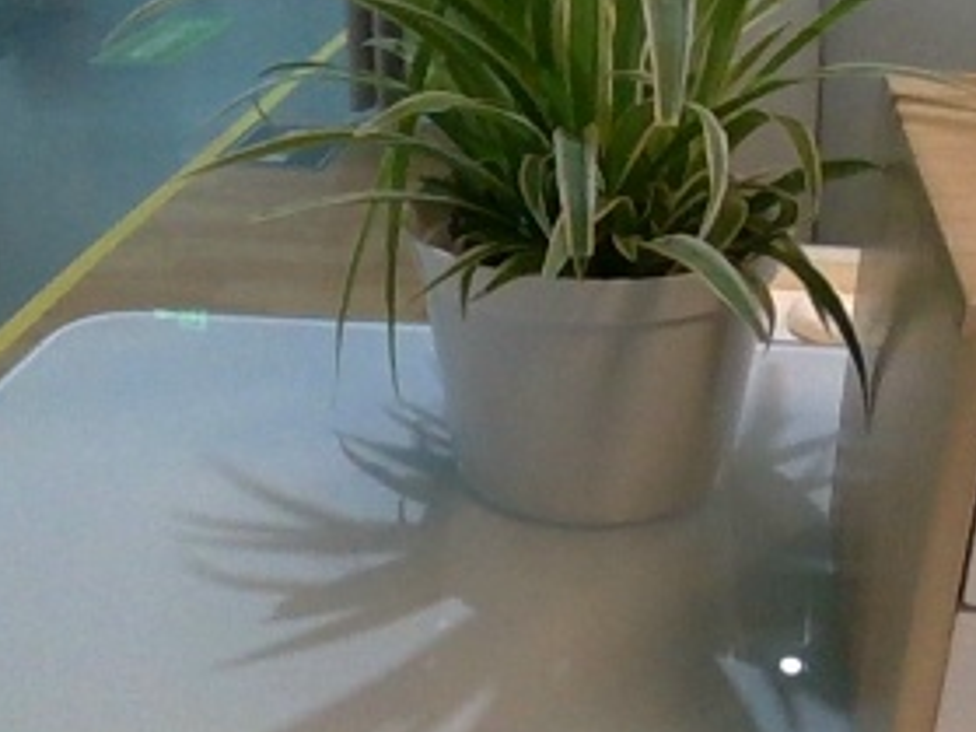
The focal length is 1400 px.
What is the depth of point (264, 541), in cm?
64.9
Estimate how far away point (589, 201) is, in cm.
49.4
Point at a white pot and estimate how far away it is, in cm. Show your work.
Position in the image: (582, 390)
Edges: (442, 402), (743, 402)
Apparent size = 743 - 442 = 301 px
Physical size: about 13.9 cm
Distance = focal length * physical size / apparent size = 1400 * 13.9 / 301 = 64.7 cm
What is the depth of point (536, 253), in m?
0.573
